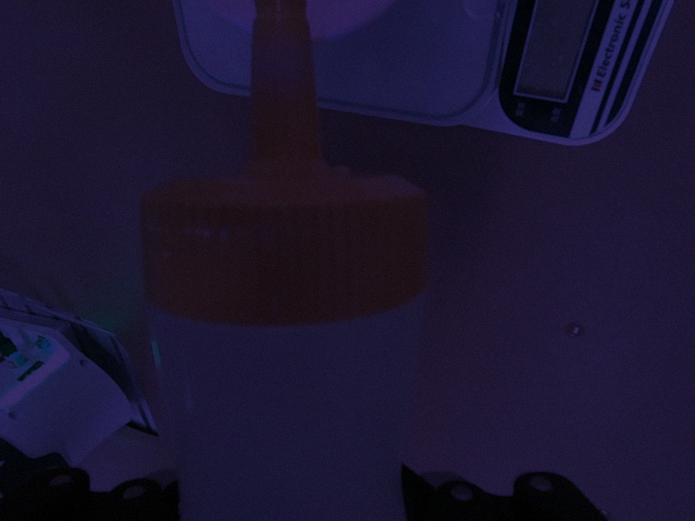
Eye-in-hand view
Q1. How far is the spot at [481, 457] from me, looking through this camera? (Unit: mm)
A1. 399 millimeters

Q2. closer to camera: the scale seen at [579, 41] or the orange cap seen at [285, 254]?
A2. The orange cap

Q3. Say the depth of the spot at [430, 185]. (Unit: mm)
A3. 273 millimeters

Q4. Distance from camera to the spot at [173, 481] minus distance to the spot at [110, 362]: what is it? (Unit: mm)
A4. -442 millimeters

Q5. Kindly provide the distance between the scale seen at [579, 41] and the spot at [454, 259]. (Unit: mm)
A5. 138 millimeters

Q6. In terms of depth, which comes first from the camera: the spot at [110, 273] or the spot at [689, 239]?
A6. The spot at [689, 239]

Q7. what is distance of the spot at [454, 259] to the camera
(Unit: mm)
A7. 296 millimeters

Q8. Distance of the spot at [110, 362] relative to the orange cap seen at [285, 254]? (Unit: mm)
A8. 564 millimeters

